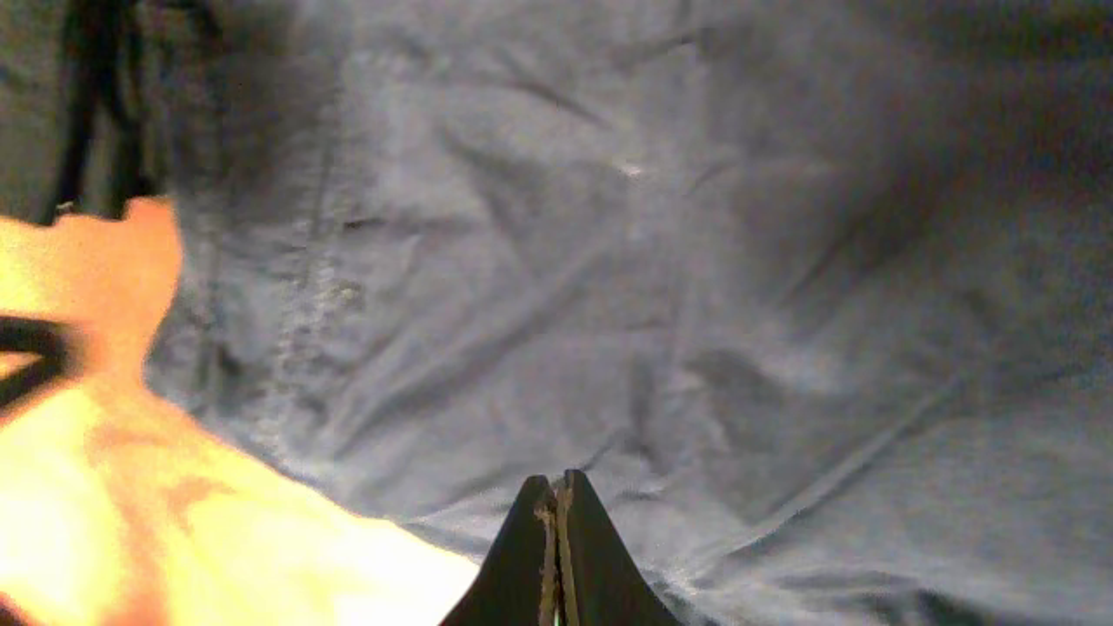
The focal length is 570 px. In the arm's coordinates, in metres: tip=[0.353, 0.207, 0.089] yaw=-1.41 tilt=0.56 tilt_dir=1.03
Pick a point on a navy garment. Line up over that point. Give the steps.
Navy garment: at (673, 244)
Where the gripper would land: (683, 396)
Offset right in the picture ≈ -0.004 m
Offset up in the picture ≈ 0.049 m
Picture right, in the arm's axes = (cos(yaw), sin(yaw)) = (cos(-1.41), sin(-1.41)) = (0.160, -0.987)
Picture up, in the arm's axes = (-sin(yaw), cos(yaw)) = (0.987, 0.160)
Move = offset right * picture right + offset up * picture up = -0.004 * (0.160, -0.987) + 0.049 * (0.987, 0.160) = (0.048, 0.012) m
New position = tip + move = (0.353, 0.207) + (0.048, 0.012) = (0.401, 0.219) m
Distance to move = sqrt(0.048^2 + 0.012^2) = 0.049 m
Lined up already (within 0.02 m)? 0.049 >= 0.02, so no
